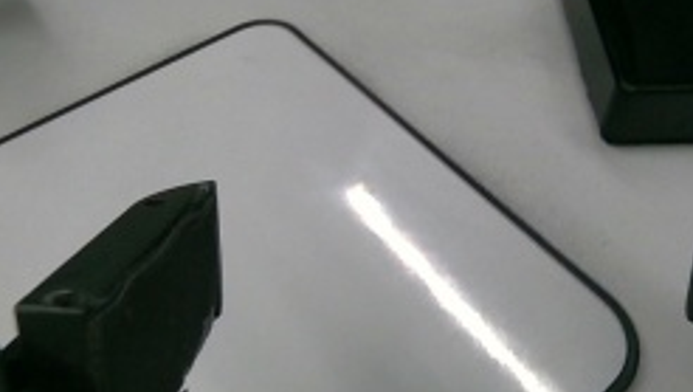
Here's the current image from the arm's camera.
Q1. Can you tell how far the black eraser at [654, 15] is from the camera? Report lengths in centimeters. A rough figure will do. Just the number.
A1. 21

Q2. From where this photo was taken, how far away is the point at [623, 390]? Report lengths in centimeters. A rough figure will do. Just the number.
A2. 16

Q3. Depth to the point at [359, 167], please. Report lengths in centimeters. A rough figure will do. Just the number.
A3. 21

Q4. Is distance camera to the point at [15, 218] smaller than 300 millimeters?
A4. Yes.

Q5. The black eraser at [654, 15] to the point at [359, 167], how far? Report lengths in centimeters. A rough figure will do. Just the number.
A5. 12

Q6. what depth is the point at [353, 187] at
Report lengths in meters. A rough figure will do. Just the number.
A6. 0.21

